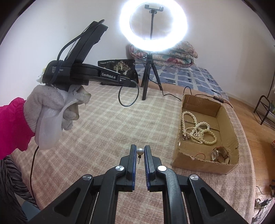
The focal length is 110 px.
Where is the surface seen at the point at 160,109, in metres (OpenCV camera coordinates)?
(0.083, -0.036, 0.389)

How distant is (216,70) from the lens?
3.806 ft

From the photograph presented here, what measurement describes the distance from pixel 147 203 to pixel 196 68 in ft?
4.965

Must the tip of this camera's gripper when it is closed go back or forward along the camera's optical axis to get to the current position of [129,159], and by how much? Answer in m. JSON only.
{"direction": "back", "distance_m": 0.040}

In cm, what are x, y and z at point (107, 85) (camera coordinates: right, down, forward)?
(-17.5, -19.4, 57.1)

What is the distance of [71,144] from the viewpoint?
0.270 metres

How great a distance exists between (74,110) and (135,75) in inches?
17.17

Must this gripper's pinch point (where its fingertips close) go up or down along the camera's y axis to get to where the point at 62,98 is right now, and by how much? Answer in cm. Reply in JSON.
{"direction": "up", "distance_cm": 6.6}

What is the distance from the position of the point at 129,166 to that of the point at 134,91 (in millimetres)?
462

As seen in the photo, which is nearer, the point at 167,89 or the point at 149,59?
the point at 149,59

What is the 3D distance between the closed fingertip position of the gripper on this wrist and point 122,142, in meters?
0.159

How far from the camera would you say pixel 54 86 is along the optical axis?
0.348 ft

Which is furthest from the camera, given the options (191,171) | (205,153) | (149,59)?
(149,59)

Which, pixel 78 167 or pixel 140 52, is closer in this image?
pixel 78 167

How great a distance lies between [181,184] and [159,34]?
44.8cm

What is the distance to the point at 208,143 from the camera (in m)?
0.254

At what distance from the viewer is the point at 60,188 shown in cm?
16.5

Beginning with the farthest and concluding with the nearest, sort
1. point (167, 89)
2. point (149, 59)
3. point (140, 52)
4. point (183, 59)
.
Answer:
point (140, 52) → point (183, 59) → point (167, 89) → point (149, 59)

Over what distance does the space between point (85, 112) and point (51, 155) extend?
21.4 centimetres

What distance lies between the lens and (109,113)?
37.6cm

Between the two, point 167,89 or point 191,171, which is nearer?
point 191,171

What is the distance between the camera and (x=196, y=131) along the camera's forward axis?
0.970 ft

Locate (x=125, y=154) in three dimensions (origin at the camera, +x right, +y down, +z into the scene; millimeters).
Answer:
(-31, 87, 252)

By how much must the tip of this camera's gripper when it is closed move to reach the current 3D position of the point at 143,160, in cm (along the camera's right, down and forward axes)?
(1.0, 6.0, 10.9)

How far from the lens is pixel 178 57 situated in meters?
0.938

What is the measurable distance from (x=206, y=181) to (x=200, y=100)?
28.5 cm

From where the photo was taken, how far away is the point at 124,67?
50.0 cm
